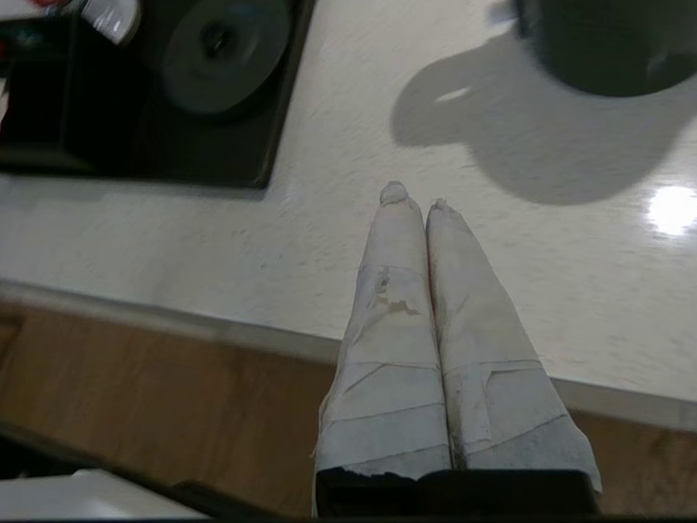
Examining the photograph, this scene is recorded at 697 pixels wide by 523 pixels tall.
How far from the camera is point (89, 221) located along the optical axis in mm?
516

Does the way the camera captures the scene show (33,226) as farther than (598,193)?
Yes

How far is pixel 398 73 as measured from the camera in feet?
1.345

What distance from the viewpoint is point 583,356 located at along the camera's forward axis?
29.4 cm

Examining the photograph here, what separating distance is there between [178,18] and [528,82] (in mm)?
385

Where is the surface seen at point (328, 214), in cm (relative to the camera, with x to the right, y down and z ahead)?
(-1.5, -3.7, 40.4)

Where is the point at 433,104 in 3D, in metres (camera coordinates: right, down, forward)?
(0.066, -0.121, 0.387)

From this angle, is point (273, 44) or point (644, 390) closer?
point (644, 390)

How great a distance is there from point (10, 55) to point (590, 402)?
1.941 feet

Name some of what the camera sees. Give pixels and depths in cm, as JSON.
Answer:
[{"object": "kettle", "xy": [624, 31], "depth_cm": 26.7}]

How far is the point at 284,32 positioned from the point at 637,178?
310 millimetres

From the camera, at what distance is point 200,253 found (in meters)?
0.450

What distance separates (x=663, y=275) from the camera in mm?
286

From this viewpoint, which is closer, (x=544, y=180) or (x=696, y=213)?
(x=696, y=213)

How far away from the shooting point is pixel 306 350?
0.408 meters

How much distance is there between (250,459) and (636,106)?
1.219m

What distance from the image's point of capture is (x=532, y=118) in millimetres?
349

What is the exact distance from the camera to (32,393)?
63.03 inches
